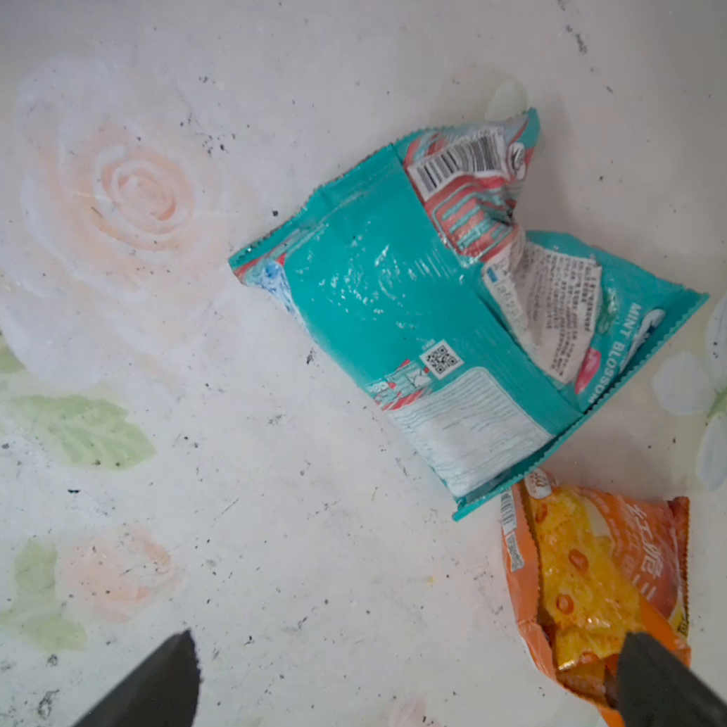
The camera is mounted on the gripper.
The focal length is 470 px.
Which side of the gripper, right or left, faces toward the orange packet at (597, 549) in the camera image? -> right
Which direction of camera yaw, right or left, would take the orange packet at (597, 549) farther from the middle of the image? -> left
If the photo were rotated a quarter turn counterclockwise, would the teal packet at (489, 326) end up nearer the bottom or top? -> top
